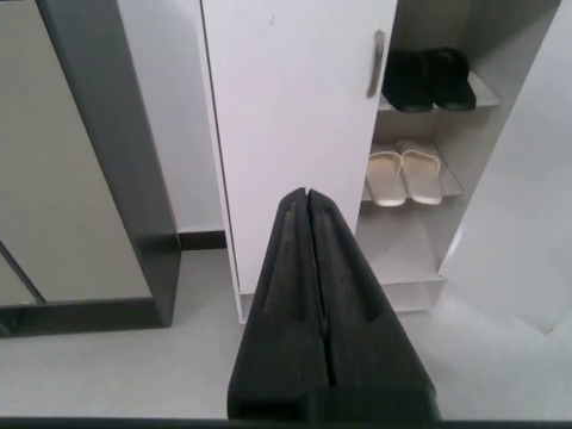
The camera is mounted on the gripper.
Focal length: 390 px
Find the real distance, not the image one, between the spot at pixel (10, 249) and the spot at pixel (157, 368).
474 mm
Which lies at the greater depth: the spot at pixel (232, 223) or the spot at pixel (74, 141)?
the spot at pixel (232, 223)
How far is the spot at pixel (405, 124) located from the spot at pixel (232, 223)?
570 mm
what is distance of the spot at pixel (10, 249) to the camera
835 mm
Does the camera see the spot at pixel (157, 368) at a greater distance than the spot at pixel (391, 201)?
yep
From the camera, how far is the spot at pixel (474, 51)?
876 mm
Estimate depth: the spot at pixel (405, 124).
1078 mm
